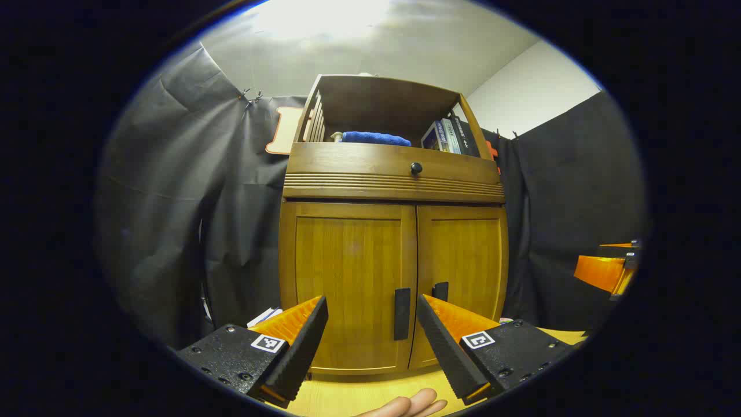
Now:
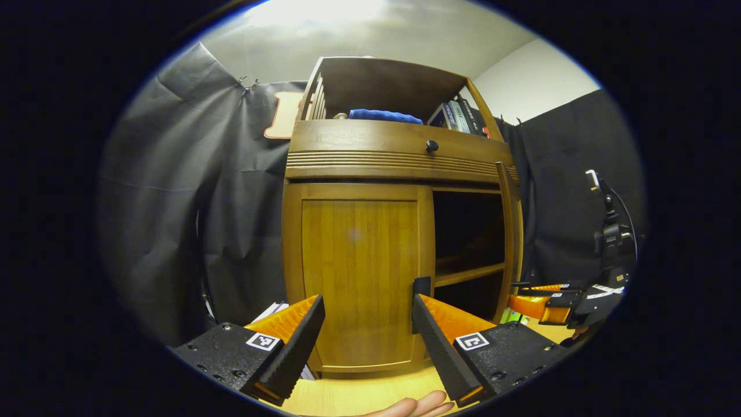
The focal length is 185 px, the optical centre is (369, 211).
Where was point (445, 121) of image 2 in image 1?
[436, 139]
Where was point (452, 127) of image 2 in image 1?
[442, 145]
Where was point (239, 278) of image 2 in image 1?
[238, 284]
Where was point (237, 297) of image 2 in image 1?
[235, 302]
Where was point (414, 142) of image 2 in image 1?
[401, 164]
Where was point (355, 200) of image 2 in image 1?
[343, 219]
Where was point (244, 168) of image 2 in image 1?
[245, 181]
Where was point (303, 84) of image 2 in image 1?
[303, 100]
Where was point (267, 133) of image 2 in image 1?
[269, 148]
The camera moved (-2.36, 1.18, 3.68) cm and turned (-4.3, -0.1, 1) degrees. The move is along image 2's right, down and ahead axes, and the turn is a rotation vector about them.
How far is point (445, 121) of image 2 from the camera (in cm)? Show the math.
Match in image 1: (436, 139)
Lens distortion: too large to triangulate
Depth by eye ≈ 53.7 cm
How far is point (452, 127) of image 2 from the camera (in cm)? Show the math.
Match in image 1: (442, 145)
Lens distortion: too large to triangulate
Depth by eye ≈ 51.0 cm
